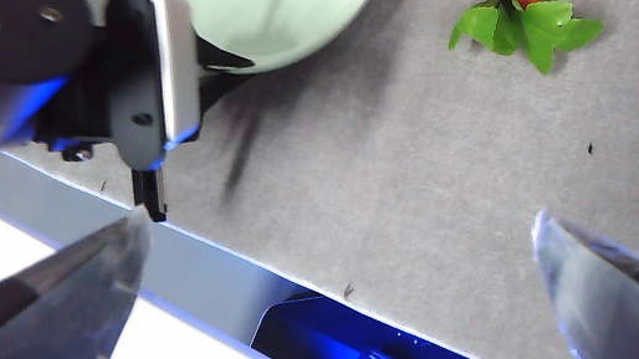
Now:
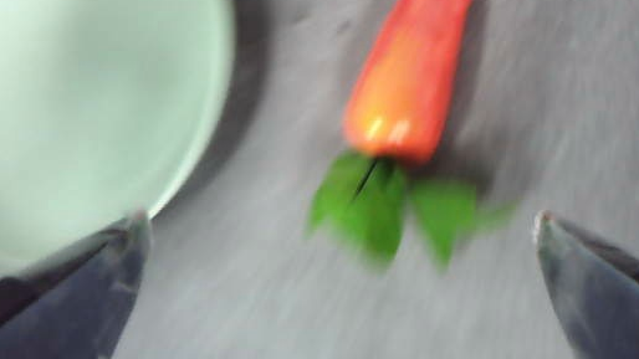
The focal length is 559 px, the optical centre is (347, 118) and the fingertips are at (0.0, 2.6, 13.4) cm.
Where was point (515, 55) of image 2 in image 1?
out of view
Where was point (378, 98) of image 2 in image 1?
out of view
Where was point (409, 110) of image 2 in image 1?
out of view
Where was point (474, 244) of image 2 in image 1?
[568, 68]
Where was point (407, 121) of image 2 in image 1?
out of view
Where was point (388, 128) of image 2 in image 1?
out of view
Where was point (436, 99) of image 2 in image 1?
out of view
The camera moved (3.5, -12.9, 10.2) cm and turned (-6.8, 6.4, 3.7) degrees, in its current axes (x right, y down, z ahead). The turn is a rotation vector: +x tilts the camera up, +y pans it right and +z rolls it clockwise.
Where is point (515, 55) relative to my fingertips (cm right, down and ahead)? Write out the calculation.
Same point in image 1: out of view, so can't triangulate
Depth ≈ 24.5 cm
Right of the camera = (x - centre x) × depth / focal length = (515 - 347) × 24.5 / 559 = 7.4 cm
Down from the camera = (y - centre y) × depth / focal length = (55 - 118) × 24.5 / 559 = -2.8 cm
From the fingertips = (right, down, depth) - fingertips = (7.4, -2.8, 24.5) - (0.0, 2.6, 13.4) = (7.4, -5.4, 11.1) cm
Between the fingers? no
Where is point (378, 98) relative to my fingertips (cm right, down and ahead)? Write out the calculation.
Same point in image 1: out of view, so can't triangulate
Depth ≈ 22.4 cm
Right of the camera = (x - centre x) × depth / focal length = (378 - 347) × 22.4 / 559 = 1.2 cm
Down from the camera = (y - centre y) × depth / focal length = (98 - 118) × 22.4 / 559 = -0.8 cm
From the fingertips = (right, down, depth) - fingertips = (1.2, -0.8, 22.4) - (0.0, 2.6, 13.4) = (1.2, -3.4, 9.0) cm
Between the fingers? no
